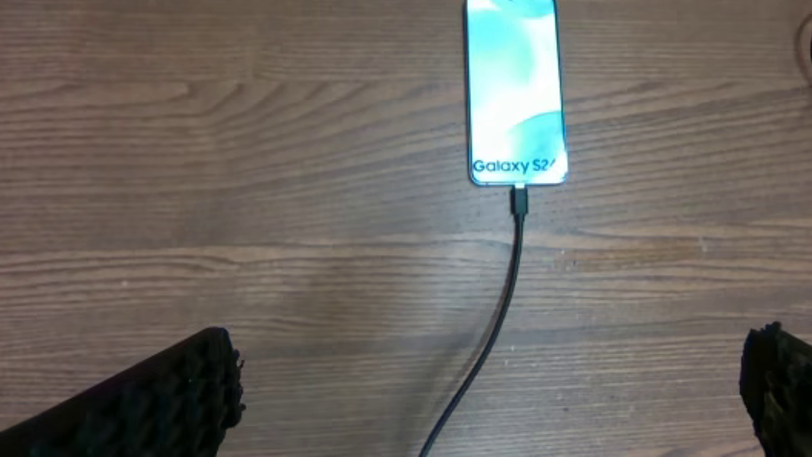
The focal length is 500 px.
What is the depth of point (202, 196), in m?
0.357
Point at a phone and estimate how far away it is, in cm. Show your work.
Pixel: (519, 154)
Opposite edges: (468, 89), (560, 87)
Size in the image = √((560 − 468)² + (89 − 87)²) = 92 px
Physical size ≈ 7.3 cm
Depth = focal length × physical size / size in the image = 500 × 7.3 / 92 = 39.7 cm
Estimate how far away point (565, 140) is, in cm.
39.0
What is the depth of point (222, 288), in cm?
34.7
